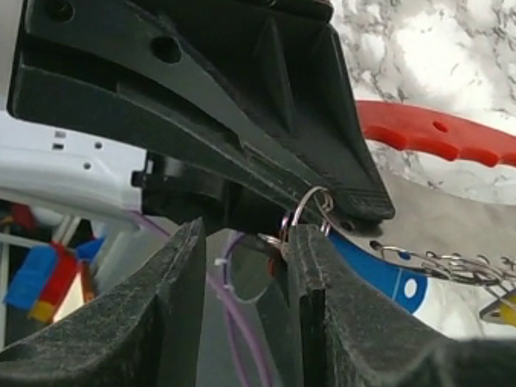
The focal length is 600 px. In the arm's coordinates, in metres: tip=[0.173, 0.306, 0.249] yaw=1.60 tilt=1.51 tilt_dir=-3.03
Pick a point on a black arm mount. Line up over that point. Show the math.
Black arm mount: pixel (171, 41)
Spot straight below the gripper: (402, 279)
Error right in the picture ≈ -0.008 m
Error up in the picture ≈ 0.059 m
Picture right, in the arm's axes = (cos(yaw), sin(yaw)) = (cos(1.60), sin(1.60)) = (-0.029, 1.000)
Picture up, in the arm's axes = (-sin(yaw), cos(yaw)) = (-1.000, -0.029)
Move = error right * picture right + error up * picture up = -0.008 * (-0.029, 1.000) + 0.059 * (-1.000, -0.029) = (-0.059, -0.010) m
New position = tip + move = (0.173, 0.306) + (-0.059, -0.010) = (0.114, 0.296) m
Distance to move = sqrt((-0.059)^2 + (-0.010)^2) = 0.060 m
Lined up to begin with (within 0.02 m)? 0.060 >= 0.02, so no
